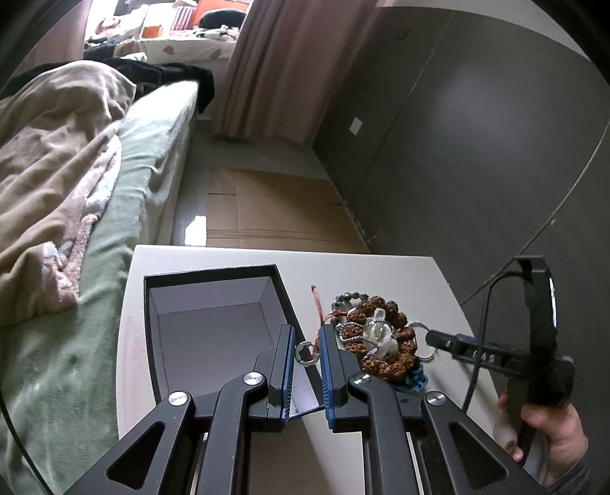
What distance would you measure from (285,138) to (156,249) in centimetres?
151.0

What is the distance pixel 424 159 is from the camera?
79.4cm

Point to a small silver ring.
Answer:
[304, 353]

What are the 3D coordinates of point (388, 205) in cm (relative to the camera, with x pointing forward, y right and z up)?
(97.5, 34.9, 18.1)

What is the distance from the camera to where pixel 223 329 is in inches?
7.71

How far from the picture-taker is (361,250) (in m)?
1.06

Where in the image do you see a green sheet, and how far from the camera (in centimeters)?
(117, 231), 23.5 centimeters

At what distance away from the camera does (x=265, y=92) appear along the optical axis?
47.89 inches

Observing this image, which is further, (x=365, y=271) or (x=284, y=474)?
(x=365, y=271)

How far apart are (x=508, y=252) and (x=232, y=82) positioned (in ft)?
4.80

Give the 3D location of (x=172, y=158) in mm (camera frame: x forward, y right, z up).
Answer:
(571, -361, 251)

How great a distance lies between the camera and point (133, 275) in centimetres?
19.6

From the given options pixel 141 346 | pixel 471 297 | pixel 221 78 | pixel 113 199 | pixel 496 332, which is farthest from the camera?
pixel 221 78

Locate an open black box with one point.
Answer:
(208, 330)

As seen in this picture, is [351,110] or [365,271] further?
[351,110]

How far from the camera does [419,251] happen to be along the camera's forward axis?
2.676ft

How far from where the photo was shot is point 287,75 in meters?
1.16

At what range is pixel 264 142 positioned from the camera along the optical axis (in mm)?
1498

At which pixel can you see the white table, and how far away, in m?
[367,275], 0.306 m

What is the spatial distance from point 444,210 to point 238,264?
726 millimetres

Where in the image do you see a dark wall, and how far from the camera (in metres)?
(482, 152), 0.569 metres

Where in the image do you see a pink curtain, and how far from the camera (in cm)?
[288,60], 108.9 cm

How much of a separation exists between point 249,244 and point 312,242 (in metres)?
0.26
